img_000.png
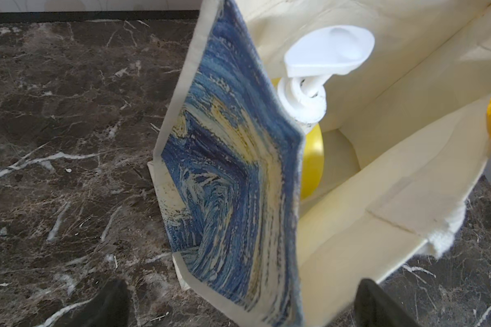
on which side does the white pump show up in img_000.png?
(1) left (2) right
2
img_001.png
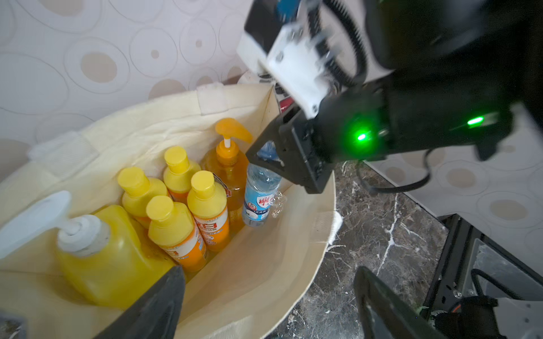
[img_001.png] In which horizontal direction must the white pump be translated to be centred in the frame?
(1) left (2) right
2
